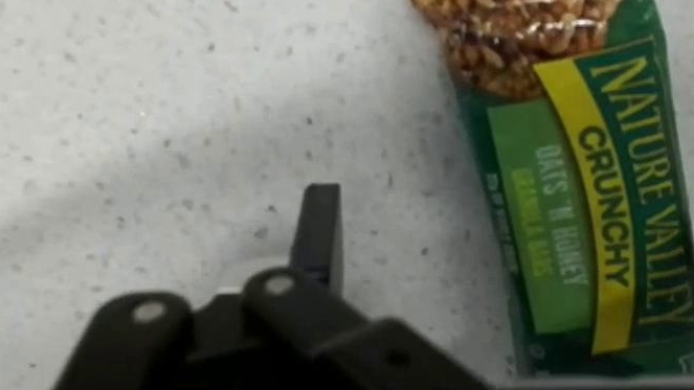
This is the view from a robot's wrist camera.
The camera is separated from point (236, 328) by 4.6 inches.
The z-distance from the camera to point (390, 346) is 3.7 inches.
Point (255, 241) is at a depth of 7.6 inches.
